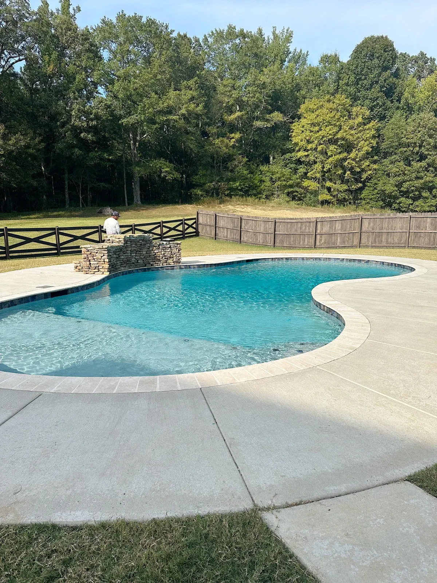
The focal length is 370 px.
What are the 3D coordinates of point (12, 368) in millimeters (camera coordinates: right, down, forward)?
(-3238, 1203, 5836)

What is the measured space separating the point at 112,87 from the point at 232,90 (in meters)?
14.4

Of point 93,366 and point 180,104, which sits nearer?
point 93,366

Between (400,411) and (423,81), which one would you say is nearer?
(400,411)

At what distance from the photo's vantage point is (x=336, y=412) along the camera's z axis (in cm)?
359

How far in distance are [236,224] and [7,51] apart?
109 ft

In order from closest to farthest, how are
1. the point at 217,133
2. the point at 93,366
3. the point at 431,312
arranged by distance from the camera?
the point at 93,366, the point at 431,312, the point at 217,133

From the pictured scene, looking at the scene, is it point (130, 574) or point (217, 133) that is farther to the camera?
point (217, 133)

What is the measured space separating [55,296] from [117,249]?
3773mm

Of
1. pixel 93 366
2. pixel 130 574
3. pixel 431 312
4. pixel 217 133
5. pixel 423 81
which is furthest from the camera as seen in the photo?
pixel 423 81

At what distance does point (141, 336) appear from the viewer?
738 centimetres

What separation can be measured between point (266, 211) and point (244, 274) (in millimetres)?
26287

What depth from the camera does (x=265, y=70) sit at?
45.1m

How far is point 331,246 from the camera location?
20734 mm

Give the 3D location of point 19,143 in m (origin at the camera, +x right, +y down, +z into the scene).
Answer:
(-16.75, -12.44, 31.23)

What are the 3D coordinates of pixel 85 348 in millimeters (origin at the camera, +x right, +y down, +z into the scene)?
(-2412, 1037, 6719)

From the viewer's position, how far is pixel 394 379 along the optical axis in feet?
14.3

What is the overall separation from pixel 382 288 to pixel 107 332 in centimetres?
698

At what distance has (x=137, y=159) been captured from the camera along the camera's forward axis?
135 ft

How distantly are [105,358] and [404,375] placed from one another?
4531 mm

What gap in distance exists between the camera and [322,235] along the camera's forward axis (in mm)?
20766

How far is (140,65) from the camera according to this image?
41562 millimetres

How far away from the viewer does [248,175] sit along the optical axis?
4453cm
